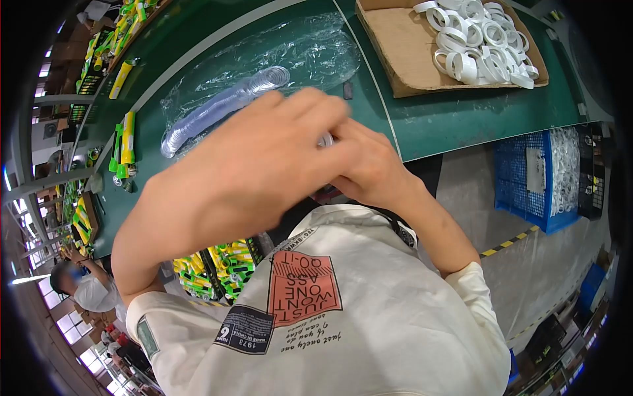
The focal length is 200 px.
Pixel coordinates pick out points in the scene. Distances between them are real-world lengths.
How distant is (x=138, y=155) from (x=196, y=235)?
0.611 m

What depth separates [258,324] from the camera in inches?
8.55

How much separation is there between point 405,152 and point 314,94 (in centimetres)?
24.9

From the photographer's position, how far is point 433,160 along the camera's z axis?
481 mm

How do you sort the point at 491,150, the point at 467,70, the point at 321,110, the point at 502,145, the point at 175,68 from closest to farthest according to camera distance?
the point at 321,110, the point at 467,70, the point at 175,68, the point at 502,145, the point at 491,150

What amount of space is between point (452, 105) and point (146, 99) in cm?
76.3

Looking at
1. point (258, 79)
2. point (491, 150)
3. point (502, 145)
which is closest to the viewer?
point (258, 79)

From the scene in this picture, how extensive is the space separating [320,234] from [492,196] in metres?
1.241

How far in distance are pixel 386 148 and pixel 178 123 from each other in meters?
0.415

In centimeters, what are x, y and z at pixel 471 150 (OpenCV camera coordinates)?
(91.5, -31.2, 90.7)

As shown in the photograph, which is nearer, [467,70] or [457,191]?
[467,70]

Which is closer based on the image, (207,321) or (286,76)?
(207,321)

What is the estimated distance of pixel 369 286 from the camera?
0.803ft

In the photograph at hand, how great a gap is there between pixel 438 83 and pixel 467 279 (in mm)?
332

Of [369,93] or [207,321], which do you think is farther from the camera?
[369,93]

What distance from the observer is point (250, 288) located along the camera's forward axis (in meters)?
0.259

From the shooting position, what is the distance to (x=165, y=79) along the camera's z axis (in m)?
0.354

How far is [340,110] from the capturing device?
4.90 inches

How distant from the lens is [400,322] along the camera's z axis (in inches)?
7.23

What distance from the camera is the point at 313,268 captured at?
32.4cm

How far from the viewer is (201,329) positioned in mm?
191

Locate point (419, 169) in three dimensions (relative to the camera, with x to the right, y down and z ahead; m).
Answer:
(0.275, -0.090, 0.486)

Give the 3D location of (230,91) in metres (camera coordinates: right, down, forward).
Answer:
(-0.154, -0.202, 0.304)
